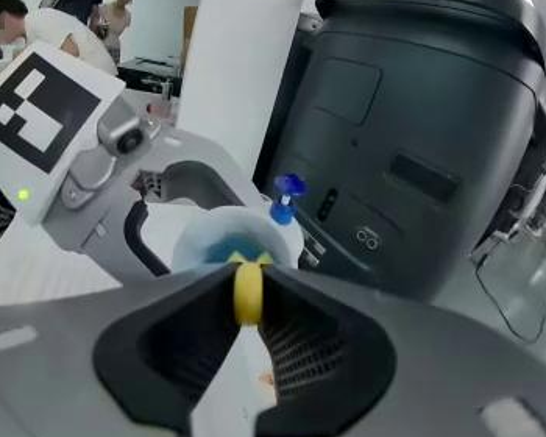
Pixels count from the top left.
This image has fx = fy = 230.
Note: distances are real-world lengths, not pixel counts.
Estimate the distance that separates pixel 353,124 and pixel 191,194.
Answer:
~39.0 centimetres
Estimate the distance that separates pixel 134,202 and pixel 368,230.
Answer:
~43.5 centimetres
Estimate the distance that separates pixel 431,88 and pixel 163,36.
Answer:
~350.1 centimetres
